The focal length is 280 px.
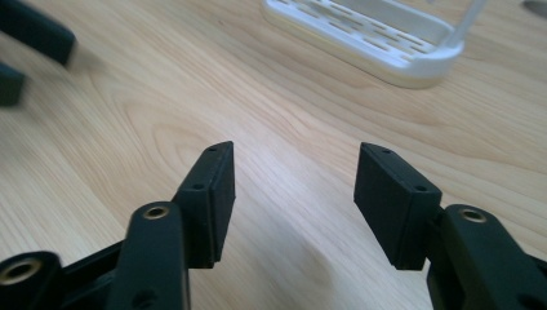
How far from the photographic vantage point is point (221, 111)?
175 mm

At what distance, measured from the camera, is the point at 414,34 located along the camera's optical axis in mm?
223

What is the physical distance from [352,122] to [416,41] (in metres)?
0.099

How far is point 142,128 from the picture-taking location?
16.3 centimetres

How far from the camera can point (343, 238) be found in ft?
0.430

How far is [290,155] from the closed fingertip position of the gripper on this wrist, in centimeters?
4.7

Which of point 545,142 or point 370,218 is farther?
point 545,142

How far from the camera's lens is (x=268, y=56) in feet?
0.702

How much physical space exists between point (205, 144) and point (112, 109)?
0.213 ft

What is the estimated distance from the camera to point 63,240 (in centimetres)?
12.2

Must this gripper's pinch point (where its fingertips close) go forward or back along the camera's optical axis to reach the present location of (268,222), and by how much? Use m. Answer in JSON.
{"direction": "forward", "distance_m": 0.021}

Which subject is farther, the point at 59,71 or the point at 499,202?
the point at 59,71

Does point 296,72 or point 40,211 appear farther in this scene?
point 296,72

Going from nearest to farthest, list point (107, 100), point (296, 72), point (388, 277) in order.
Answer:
1. point (388, 277)
2. point (107, 100)
3. point (296, 72)

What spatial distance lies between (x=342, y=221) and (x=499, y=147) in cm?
11.8

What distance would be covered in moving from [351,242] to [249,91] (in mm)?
114

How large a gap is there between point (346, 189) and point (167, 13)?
21.5 centimetres

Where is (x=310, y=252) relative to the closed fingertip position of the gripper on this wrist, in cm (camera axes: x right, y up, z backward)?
(0.8, -3.8, -1.4)

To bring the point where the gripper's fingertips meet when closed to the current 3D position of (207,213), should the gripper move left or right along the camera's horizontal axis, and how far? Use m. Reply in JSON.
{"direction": "left", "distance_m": 0.026}

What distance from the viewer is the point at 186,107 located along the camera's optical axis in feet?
0.576

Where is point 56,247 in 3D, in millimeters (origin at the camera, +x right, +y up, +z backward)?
(-94, -40, -120)

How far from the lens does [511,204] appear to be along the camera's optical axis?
0.148 m

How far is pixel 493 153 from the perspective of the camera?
0.554 ft

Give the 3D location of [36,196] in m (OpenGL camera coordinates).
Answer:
(-0.113, -0.020, -0.133)

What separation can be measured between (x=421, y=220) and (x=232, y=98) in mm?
139

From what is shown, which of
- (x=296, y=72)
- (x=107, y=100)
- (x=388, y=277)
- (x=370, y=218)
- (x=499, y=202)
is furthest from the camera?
(x=296, y=72)

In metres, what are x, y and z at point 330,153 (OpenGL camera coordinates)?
(0.033, 0.001, -0.161)
